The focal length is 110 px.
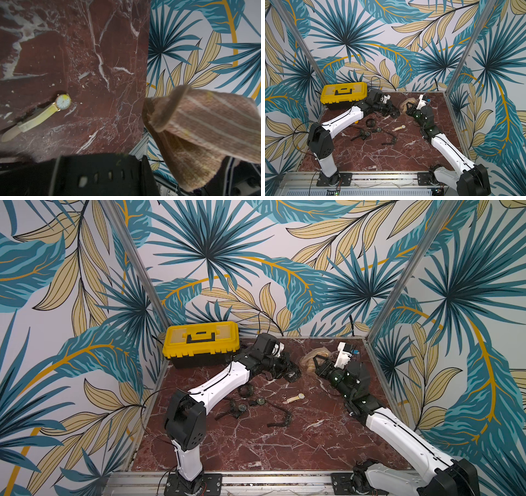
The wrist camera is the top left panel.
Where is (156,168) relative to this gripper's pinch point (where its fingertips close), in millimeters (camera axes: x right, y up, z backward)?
(173, -406, -654)

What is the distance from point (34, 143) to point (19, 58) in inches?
5.69

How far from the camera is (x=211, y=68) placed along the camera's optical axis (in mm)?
463

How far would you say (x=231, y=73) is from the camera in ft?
1.39

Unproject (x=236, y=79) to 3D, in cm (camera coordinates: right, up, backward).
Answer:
(43.8, 7.2, -41.9)

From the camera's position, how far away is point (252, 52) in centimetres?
38.1

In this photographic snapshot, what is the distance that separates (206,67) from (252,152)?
19.43 inches

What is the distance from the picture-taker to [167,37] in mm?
547

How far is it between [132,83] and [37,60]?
319 mm

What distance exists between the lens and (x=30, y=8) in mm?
192

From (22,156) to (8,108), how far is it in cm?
8.8

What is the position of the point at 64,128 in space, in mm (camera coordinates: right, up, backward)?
(-152, -66, -268)

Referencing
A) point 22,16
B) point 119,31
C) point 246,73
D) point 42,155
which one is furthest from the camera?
point 246,73

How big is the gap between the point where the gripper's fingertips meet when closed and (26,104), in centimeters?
22.3

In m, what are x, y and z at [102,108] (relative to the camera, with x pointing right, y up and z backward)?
(-0.088, -0.032, -0.354)

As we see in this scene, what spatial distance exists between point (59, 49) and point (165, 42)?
0.49 meters

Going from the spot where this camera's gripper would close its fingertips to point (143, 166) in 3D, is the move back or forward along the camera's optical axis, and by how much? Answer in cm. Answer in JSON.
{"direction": "back", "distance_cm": 1.7}

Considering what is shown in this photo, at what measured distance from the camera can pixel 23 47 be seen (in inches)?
7.56

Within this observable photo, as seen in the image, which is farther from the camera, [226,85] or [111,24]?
[226,85]

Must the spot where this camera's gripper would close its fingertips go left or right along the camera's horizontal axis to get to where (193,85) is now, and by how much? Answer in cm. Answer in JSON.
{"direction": "right", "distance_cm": 30.3}

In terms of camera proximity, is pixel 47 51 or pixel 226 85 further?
pixel 226 85

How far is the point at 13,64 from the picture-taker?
7.33 inches

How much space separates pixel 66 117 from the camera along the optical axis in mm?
268

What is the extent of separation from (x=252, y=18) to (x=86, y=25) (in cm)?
57.4

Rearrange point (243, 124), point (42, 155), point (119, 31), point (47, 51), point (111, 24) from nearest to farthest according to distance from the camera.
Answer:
point (243, 124) < point (47, 51) < point (42, 155) < point (111, 24) < point (119, 31)

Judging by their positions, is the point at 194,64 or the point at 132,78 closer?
the point at 132,78

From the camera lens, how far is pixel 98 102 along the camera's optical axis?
33.8 centimetres
